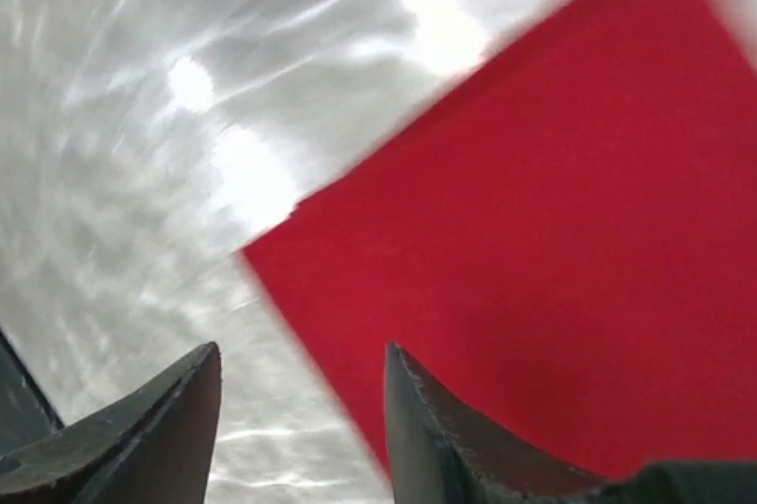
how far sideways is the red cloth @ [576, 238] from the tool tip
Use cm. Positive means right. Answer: 11
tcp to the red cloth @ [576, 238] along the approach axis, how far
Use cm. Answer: 10
